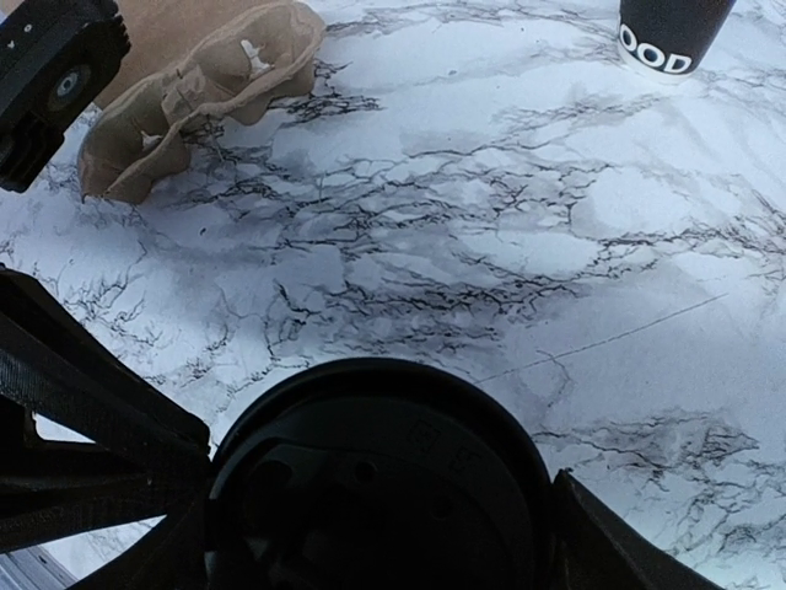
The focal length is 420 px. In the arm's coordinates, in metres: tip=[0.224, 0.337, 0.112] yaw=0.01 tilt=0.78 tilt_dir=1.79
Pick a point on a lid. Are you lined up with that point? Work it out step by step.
Lid: pixel (381, 492)
Where the gripper would land, going straight down: (387, 506)
Gap right in the picture ≈ 0.002 m
Gap up in the picture ≈ 0.006 m
Picture right, in the arm's axes = (cos(yaw), sin(yaw)) = (cos(0.01), sin(0.01)) = (1.000, 0.010)
Picture up, in the arm's axes = (-sin(yaw), cos(yaw)) = (-0.010, 1.000)
Move = gap right × picture right + gap up × picture up = 0.002 × (1.000, 0.010) + 0.006 × (-0.010, 1.000) = (0.002, 0.006) m
Goal = tip + move = (0.224, 0.337) + (0.002, 0.006) = (0.226, 0.343) m
Distance to move = √(0.002² + 0.006²) = 0.006 m
Lined up (within 0.02 m)? 0.006 < 0.02, so yes
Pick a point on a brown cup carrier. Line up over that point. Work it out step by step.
Brown cup carrier: pixel (197, 98)
Where the gripper would land, going straight down: (387, 506)
Gap right in the picture ≈ -0.142 m
Gap up in the picture ≈ 0.224 m
Picture right, in the arm's axes = (cos(yaw), sin(yaw)) = (cos(0.01), sin(0.01)) = (1.000, 0.010)
Picture up, in the arm's axes = (-sin(yaw), cos(yaw)) = (-0.010, 1.000)
Move = gap right × picture right + gap up × picture up = -0.142 × (1.000, 0.010) + 0.224 × (-0.010, 1.000) = (-0.144, 0.223) m
Goal = tip + move = (0.224, 0.337) + (-0.144, 0.223) = (0.080, 0.560) m
Distance to move = √((-0.144)² + 0.223²) = 0.265 m
Lined up to begin with (within 0.02 m)? 0.265 ≥ 0.02, so no
